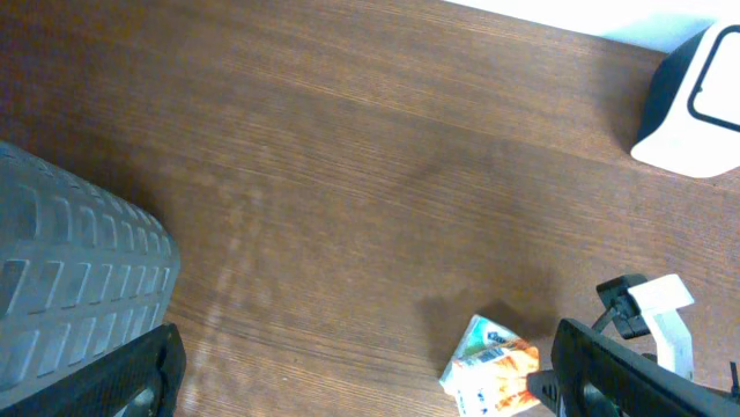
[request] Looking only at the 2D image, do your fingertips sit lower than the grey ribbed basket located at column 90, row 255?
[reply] Yes.
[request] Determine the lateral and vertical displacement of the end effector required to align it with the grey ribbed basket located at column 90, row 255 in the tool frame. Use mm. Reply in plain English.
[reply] In the tool frame, pointing the fingers straight at the grey ribbed basket located at column 90, row 255 calls for a shift of 168 millimetres left and 51 millimetres down.
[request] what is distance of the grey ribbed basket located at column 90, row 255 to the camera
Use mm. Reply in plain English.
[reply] The camera is 224 millimetres from the grey ribbed basket located at column 90, row 255.
